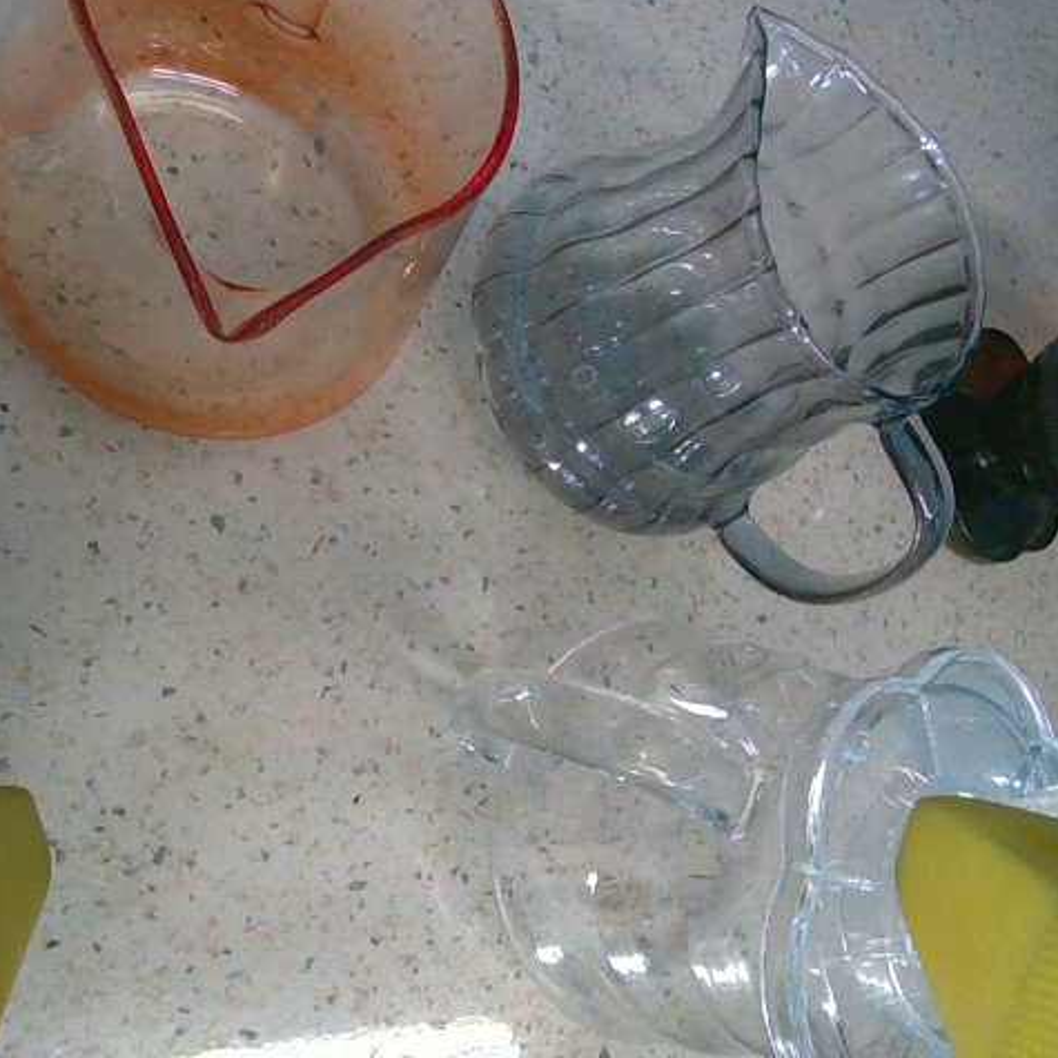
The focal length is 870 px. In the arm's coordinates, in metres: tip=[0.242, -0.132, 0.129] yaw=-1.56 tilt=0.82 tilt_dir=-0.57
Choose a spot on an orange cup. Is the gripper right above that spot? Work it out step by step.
Orange cup: pixel (234, 212)
Going straight down, the gripper lands at: (204, 756)
Offset right in the picture ≈ -0.001 m
Offset up in the picture ≈ 0.132 m
Picture right, in the arm's axes = (cos(yaw), sin(yaw)) = (cos(-1.56), sin(-1.56)) = (0.011, -1.000)
Picture up, in the arm's axes = (-sin(yaw), cos(yaw)) = (1.000, 0.011)
Move = offset right × picture right + offset up × picture up = -0.001 × (0.011, -1.000) + 0.132 × (1.000, 0.011) = (0.132, 0.002) m
Target = tip + move = (0.242, -0.132) + (0.132, 0.002) = (0.374, -0.130) m
Length of the move = √(0.132² + 0.002²) = 0.132 m
Lined up (within 0.02 m)? 0.132 ≥ 0.02, so no
